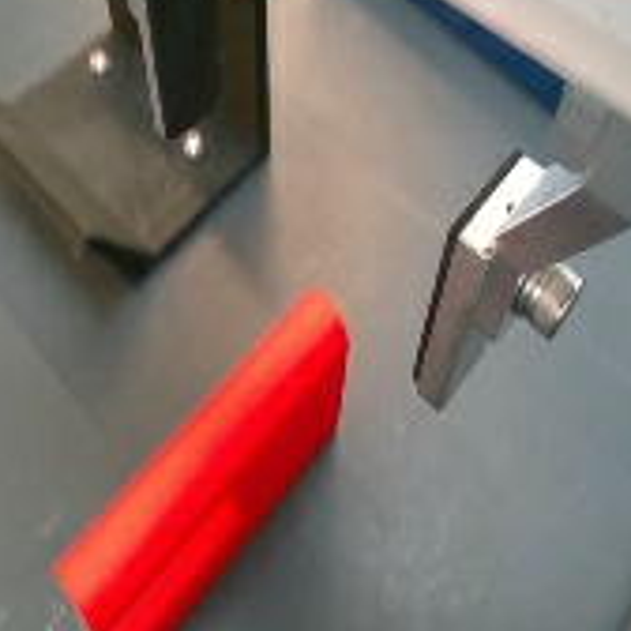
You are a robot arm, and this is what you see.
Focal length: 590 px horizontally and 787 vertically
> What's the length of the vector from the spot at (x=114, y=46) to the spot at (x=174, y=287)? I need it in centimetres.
That's roughly 13.3 cm.
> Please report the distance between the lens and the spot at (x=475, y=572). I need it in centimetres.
Roughly 20.5 cm from the viewpoint.
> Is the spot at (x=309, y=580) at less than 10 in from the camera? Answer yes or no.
yes
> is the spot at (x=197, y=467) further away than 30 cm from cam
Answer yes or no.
no
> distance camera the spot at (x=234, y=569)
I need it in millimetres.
It's 202 mm away.
